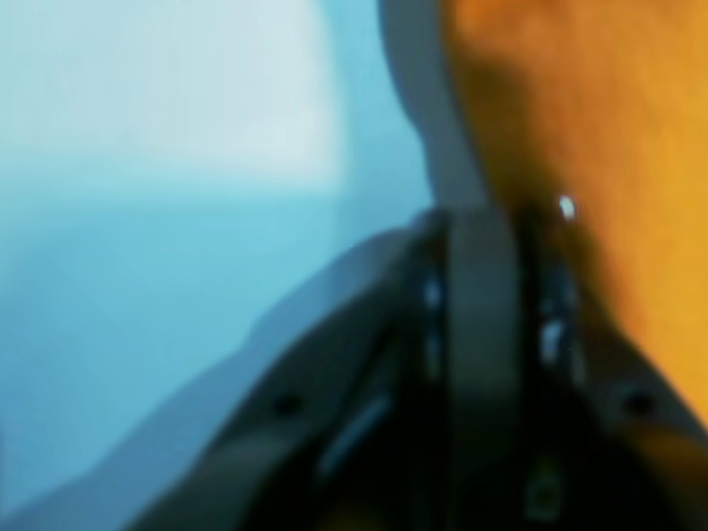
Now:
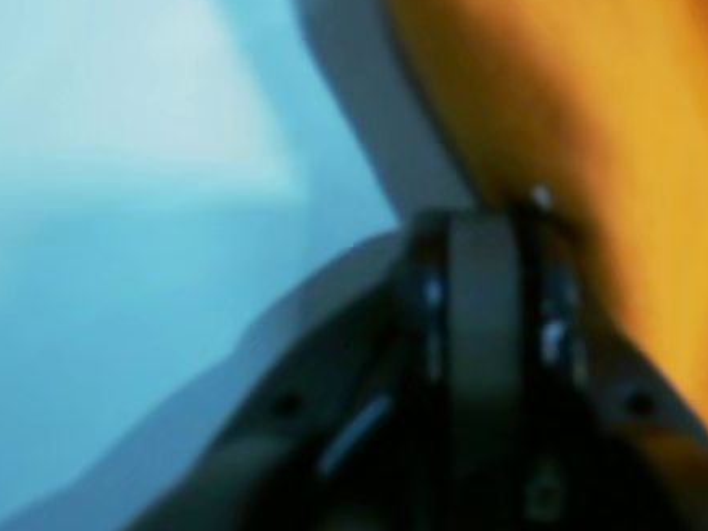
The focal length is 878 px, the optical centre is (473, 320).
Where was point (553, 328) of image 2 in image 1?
on the gripper
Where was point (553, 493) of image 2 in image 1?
on the gripper
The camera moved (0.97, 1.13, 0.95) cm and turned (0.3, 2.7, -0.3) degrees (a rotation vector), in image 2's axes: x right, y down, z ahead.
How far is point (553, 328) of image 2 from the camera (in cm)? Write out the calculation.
Same point in image 1: it moves with the camera, so can't triangulate
Estimated depth ≈ 9.4 cm
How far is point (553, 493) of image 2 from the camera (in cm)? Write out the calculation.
Same point in image 1: it moves with the camera, so can't triangulate
Estimated depth ≈ 9.6 cm
